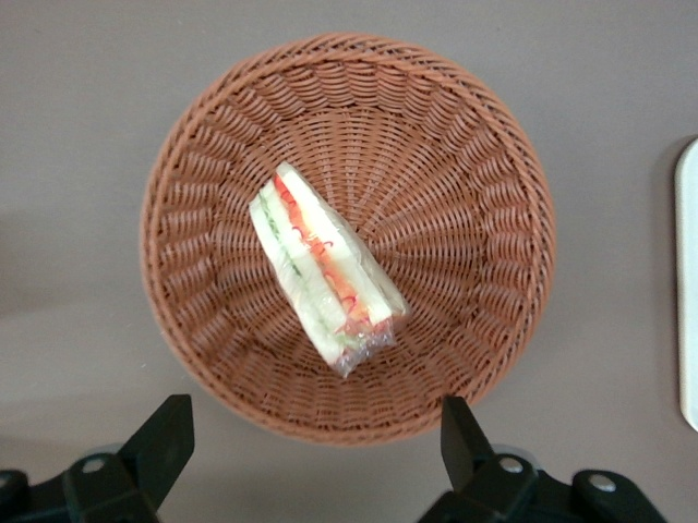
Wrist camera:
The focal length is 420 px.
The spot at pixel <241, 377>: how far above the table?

It's 3.4 centimetres up.

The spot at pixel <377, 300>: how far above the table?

It's 10.1 centimetres up.

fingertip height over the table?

The drop is 19.8 centimetres.

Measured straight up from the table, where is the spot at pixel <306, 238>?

Its height is 7.3 centimetres.

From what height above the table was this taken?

It's 34.9 centimetres up.

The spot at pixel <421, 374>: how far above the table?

Its height is 2.4 centimetres.

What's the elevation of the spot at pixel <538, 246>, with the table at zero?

It's 5.7 centimetres up.

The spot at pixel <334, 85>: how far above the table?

It's 2.9 centimetres up.

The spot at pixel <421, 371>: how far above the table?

Its height is 2.2 centimetres.

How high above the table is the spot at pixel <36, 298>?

It's 0.0 centimetres up.

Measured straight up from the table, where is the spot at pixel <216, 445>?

It's 0.0 centimetres up.

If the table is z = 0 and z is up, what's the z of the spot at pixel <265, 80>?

It's 4.8 centimetres up.

